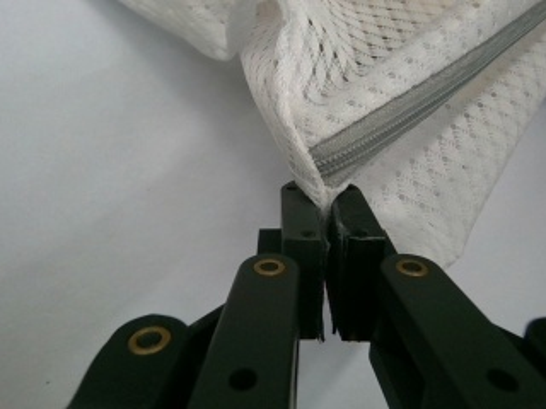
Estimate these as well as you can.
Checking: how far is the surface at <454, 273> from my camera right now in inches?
7.1 inches
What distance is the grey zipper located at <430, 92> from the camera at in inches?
5.5 inches
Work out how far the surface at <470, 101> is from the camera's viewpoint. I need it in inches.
6.2 inches
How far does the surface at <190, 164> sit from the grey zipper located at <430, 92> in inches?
4.0 inches
